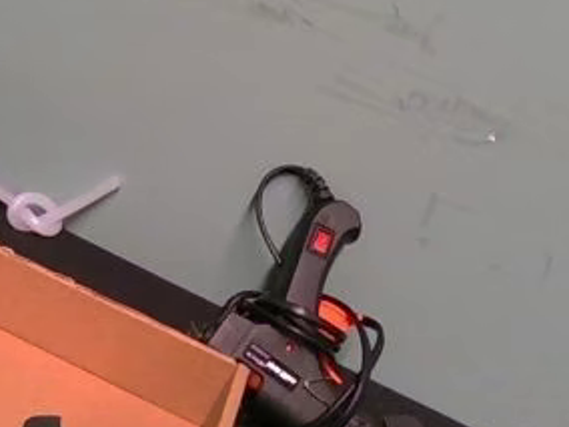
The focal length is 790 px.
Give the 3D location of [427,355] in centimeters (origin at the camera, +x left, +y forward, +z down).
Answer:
(-7.5, 43.1, 7.5)

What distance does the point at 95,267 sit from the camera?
1.404 ft

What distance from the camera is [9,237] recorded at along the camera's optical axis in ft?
1.367

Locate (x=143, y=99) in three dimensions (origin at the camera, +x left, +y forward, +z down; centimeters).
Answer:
(7.4, 40.8, -6.0)

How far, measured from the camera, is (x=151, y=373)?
1.141ft

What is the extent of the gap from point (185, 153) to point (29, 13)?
11.1 centimetres

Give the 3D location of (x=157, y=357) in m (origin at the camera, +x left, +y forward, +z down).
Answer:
(0.056, 0.345, 0.064)

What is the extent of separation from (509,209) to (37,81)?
0.829 feet

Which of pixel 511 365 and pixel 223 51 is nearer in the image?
pixel 223 51

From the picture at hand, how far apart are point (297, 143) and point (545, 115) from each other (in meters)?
0.116

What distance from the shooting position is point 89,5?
39.5 centimetres

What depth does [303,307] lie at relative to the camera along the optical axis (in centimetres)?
36.6

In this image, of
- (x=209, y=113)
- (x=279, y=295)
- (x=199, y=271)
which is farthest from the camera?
(x=199, y=271)

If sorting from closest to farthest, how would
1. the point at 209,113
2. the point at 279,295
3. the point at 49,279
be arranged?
the point at 49,279 < the point at 279,295 < the point at 209,113

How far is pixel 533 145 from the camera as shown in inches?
14.94

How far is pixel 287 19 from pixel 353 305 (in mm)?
154

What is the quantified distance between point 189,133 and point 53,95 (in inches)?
3.13

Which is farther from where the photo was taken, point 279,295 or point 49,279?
point 279,295

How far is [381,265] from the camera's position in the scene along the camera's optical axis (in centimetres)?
41.7

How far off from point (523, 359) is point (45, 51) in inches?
11.71

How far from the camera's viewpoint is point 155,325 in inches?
13.41

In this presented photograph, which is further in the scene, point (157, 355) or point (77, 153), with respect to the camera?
point (77, 153)

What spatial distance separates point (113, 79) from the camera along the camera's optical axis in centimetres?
40.7
